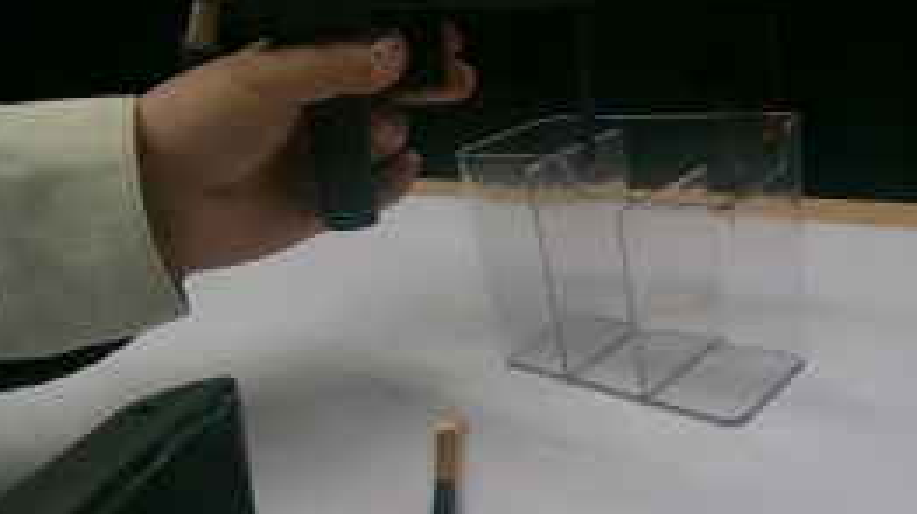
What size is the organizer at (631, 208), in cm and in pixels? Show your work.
Physical span ≈ 13.2 cm
Edges: (486, 272), (801, 266)
Span in the image = sqrt((801 - 486)^2 + (272 - 266)^2) = 315 px
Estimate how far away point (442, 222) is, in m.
0.602
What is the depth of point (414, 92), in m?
0.315
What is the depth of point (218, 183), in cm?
30.1
